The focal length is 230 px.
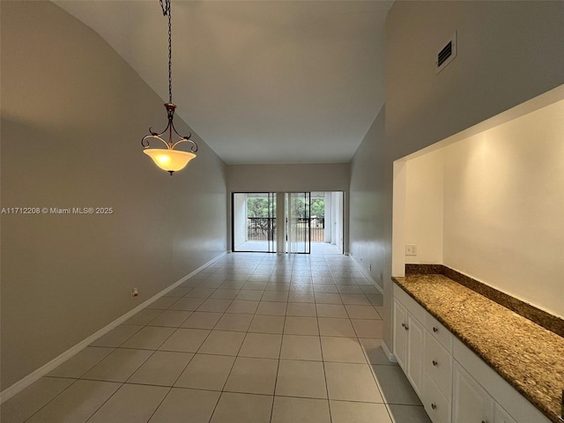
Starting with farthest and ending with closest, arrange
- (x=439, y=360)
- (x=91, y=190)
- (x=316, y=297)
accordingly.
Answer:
(x=316, y=297), (x=91, y=190), (x=439, y=360)

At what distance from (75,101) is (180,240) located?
2663mm

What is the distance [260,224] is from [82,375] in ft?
22.6

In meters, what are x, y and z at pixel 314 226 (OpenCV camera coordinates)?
(1.45, 0.70, 10.45)

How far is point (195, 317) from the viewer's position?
312 cm

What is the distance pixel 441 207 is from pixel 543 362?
1463mm

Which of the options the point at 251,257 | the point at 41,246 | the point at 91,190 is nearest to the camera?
the point at 41,246

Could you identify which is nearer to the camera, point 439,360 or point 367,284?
point 439,360

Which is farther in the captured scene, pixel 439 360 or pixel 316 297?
pixel 316 297

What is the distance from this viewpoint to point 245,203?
31.2 feet

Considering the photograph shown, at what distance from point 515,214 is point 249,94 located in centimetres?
336

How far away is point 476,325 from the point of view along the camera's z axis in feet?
4.21

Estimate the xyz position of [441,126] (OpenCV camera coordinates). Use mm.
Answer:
(981, -524, 1429)

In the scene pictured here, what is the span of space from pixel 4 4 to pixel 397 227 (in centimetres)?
361

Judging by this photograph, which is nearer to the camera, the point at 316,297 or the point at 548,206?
the point at 548,206

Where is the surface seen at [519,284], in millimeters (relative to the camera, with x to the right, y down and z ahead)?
(1492, 457, 1455)

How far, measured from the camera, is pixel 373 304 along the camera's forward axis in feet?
11.6

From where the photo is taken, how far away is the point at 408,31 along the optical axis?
1.83 meters

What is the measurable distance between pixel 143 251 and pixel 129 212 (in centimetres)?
63

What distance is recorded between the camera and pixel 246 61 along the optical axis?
2795 millimetres

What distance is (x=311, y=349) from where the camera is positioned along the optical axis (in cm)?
242

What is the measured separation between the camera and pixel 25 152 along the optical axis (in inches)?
74.6

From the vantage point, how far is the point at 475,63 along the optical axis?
3.73 ft
